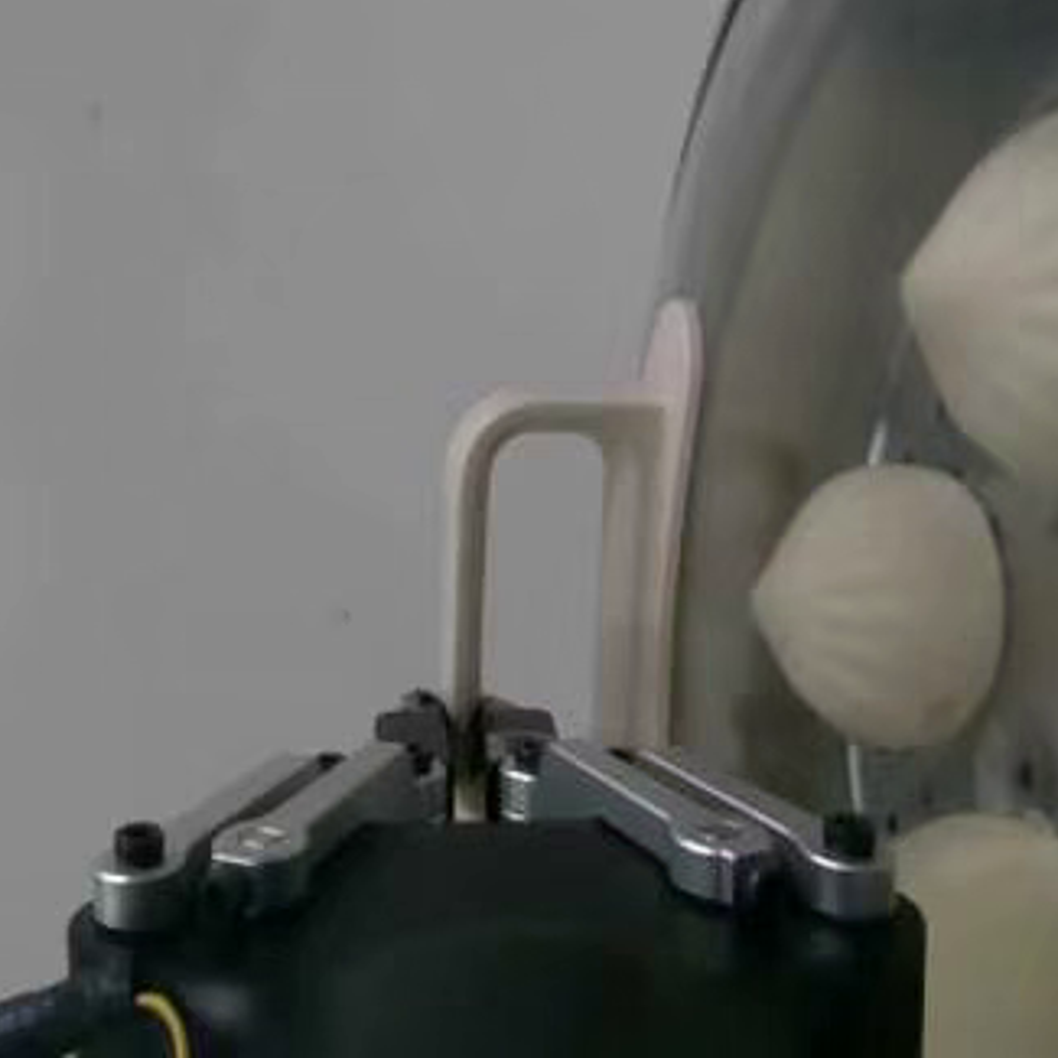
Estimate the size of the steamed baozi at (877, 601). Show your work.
True span ~ 7.5 cm
Edge pixels: (877, 467), (877, 743)
Span in the image = 743 - 467 = 276 px
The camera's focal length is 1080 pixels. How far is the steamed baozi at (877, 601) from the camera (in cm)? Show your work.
Distance = focal length * true span / span in the image = 1080 * 7.5 / 276 = 29.3 cm
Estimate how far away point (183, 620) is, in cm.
52.3
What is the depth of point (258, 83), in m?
0.500
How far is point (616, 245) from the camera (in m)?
0.509
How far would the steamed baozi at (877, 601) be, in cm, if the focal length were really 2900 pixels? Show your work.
Distance = focal length * true span / span in the image = 2900 * 7.5 / 276 = 78.8 cm
